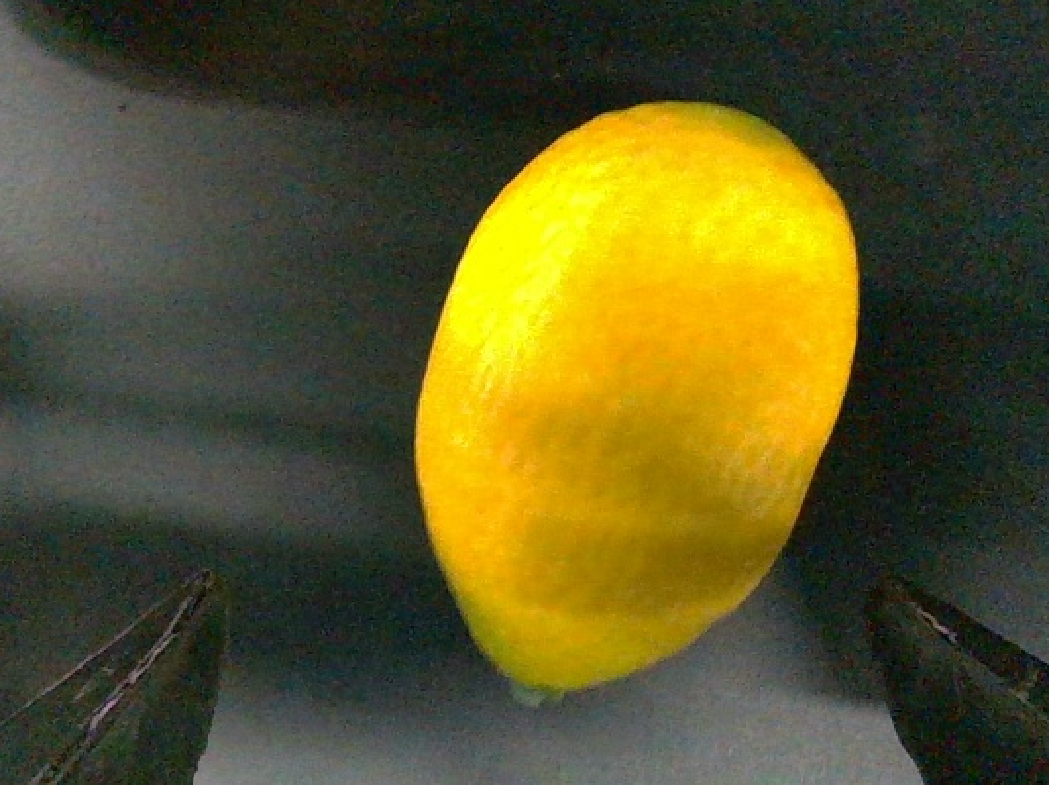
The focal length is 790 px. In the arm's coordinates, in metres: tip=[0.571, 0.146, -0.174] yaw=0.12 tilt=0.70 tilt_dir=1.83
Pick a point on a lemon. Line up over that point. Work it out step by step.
Lemon: pixel (641, 387)
Going straight down, the gripper lands at: (539, 602)
Gap right in the image ~ 0.011 m
Gap up in the image ~ 0.025 m
Image right, in the arm's axes = (cos(yaw), sin(yaw)) = (cos(0.12), sin(0.12)) = (0.993, 0.120)
Image up, in the arm's axes = (-sin(yaw), cos(yaw)) = (-0.120, 0.993)
Move = gap right * image right + gap up * image up = 0.011 * (0.993, 0.120) + 0.025 * (-0.120, 0.993) = (0.008, 0.026) m
Goal = tip + move = (0.571, 0.146) + (0.008, 0.026) = (0.579, 0.172) m
Length of the move = sqrt(0.008**2 + 0.026**2) = 0.027 m
Already lined up (within 0.02 m)? 0.027 >= 0.02, so no
